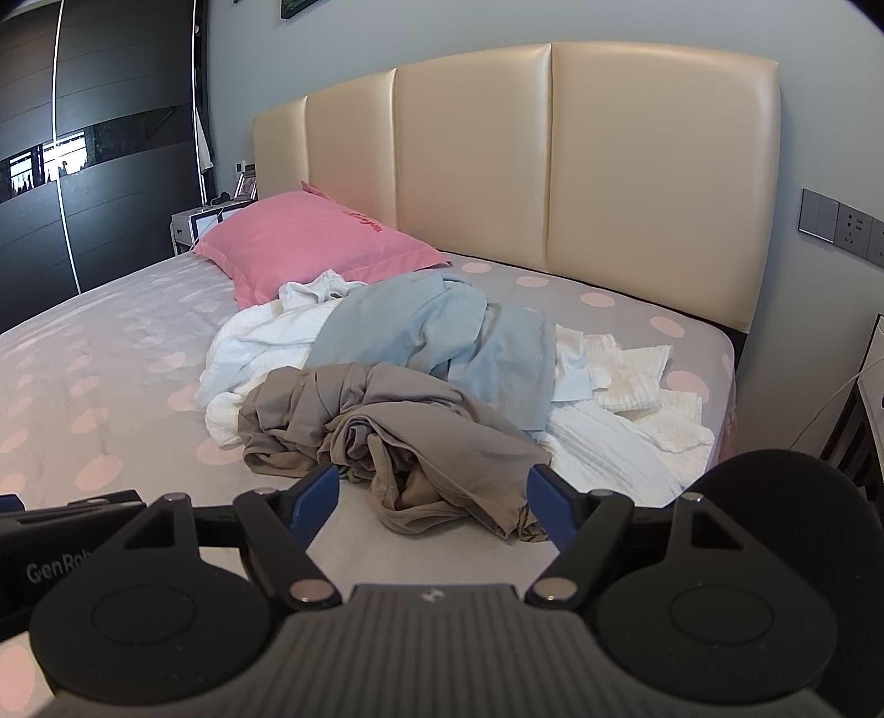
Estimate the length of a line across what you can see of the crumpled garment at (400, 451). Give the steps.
True size ≈ 12.6 cm
Edge pixels: (375, 511), (433, 376)
Size in the image = √((433 - 375)² + (511 - 376)²) = 147 px
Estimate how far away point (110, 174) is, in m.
1.70
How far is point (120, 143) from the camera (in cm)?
167.6
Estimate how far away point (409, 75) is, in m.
0.93
